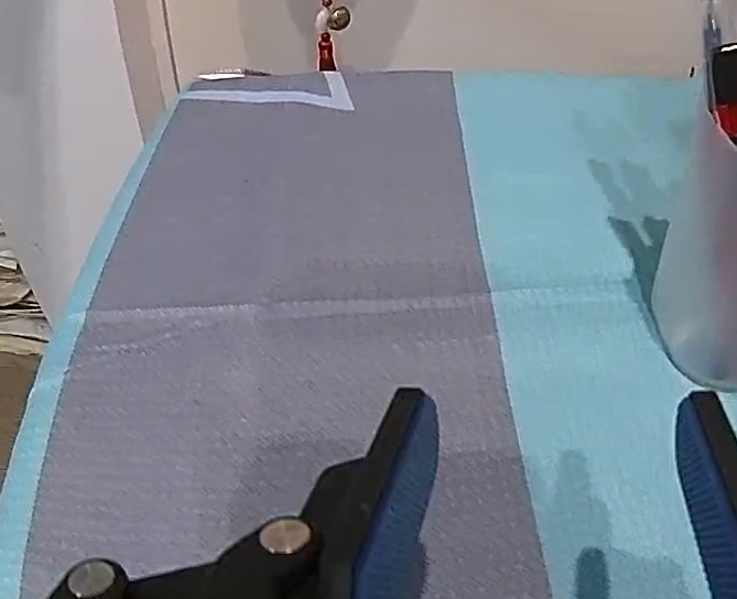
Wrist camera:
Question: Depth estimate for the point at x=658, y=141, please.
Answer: 33 cm

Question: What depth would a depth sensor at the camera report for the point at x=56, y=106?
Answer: 60 cm

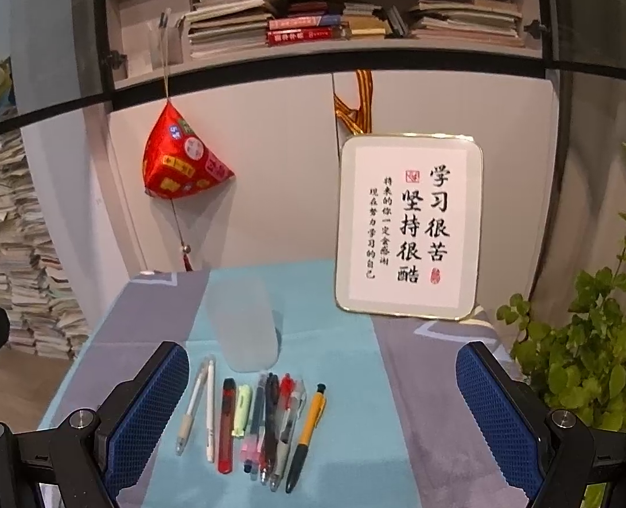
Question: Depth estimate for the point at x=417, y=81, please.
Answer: 64 cm

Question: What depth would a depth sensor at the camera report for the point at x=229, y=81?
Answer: 67 cm

